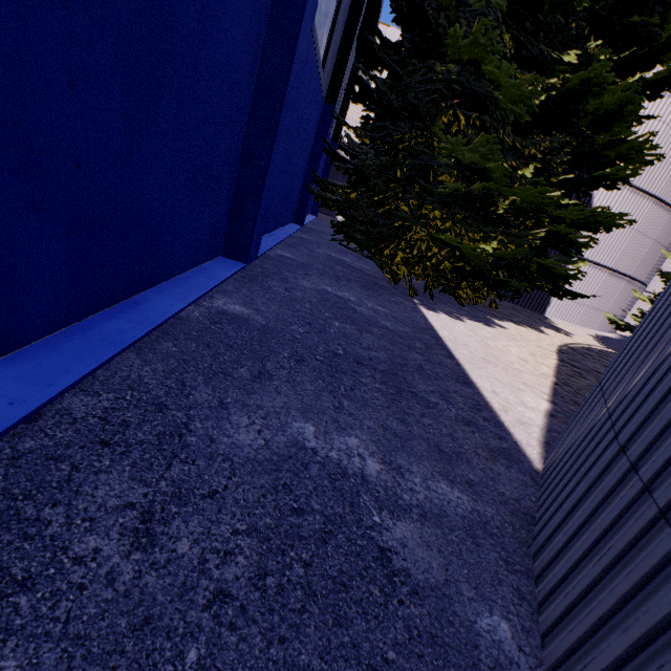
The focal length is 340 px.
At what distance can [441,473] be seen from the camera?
2770mm

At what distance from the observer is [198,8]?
3271mm

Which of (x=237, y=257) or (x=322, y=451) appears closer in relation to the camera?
(x=322, y=451)

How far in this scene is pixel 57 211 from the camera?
92.8 inches

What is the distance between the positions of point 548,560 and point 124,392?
303 centimetres

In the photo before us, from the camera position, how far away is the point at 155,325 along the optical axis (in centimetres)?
334

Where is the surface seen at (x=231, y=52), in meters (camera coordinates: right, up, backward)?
(-1.32, 3.57, -4.24)

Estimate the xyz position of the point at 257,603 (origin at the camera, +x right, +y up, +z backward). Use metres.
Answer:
(-0.35, -1.21, -1.52)

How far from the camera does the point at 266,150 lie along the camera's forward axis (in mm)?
5770

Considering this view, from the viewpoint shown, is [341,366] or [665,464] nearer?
[665,464]

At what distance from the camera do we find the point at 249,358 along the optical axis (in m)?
3.44

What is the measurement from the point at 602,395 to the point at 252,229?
570 centimetres

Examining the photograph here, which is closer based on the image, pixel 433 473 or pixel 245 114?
pixel 433 473

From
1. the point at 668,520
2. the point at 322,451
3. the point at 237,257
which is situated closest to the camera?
the point at 668,520

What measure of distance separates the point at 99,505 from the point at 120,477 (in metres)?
0.18

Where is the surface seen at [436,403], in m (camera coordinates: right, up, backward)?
(1.17, -0.78, -3.89)

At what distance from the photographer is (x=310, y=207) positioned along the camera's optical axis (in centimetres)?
2369

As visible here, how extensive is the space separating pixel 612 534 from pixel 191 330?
3.62 m

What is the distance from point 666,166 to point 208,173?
703 inches

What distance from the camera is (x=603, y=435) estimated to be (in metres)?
2.28

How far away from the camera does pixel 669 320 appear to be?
91.9 inches

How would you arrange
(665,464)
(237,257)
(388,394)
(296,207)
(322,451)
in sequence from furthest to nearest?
(296,207) > (237,257) > (388,394) > (322,451) > (665,464)

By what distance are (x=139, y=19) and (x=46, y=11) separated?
932 millimetres
